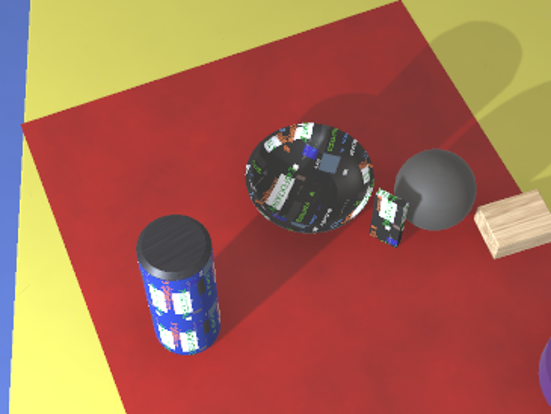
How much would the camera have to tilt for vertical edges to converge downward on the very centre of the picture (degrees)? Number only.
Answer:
32
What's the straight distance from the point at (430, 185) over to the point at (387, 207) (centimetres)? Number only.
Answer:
4
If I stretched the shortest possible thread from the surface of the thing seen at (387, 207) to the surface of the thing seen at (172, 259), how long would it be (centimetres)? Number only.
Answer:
15
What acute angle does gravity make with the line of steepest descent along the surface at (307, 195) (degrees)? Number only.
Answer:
90
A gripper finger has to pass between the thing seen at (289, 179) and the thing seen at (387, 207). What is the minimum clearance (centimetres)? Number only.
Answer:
1
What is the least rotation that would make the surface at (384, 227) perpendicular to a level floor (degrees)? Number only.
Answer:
0
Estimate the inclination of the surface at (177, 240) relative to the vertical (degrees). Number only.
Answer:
90
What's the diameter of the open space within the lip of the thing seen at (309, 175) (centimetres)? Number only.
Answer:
10
